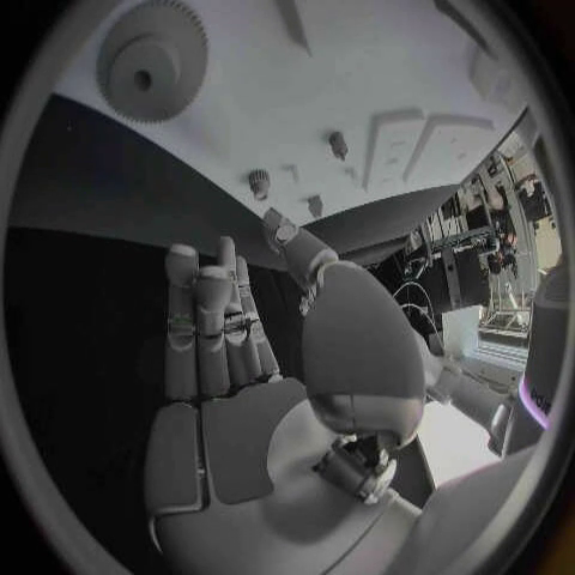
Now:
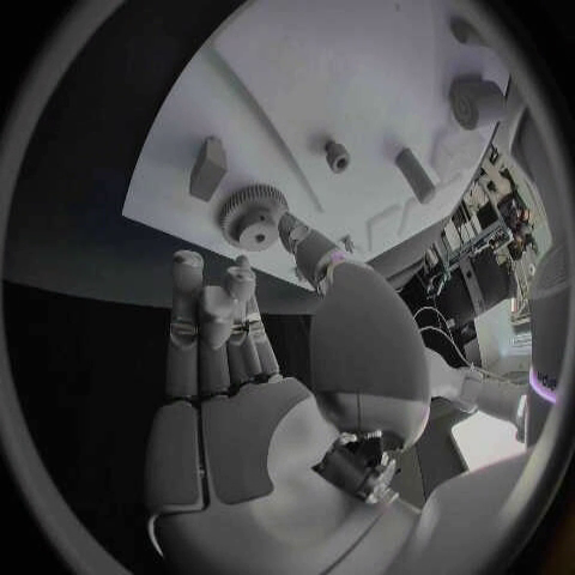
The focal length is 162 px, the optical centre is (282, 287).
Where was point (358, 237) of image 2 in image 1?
[354, 149]
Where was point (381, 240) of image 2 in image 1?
[382, 171]
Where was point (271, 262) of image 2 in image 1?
[209, 152]
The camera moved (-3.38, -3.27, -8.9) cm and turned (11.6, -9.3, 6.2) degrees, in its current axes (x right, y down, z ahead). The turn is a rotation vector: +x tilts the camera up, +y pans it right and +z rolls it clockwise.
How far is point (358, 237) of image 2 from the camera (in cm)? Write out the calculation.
In image 1: (354, 149)
Lens distortion: too large to triangulate
Depth by eye ~ 23.2 cm
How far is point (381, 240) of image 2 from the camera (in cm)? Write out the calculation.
In image 1: (382, 171)
Lens distortion: too large to triangulate
Depth by eye ~ 25.3 cm
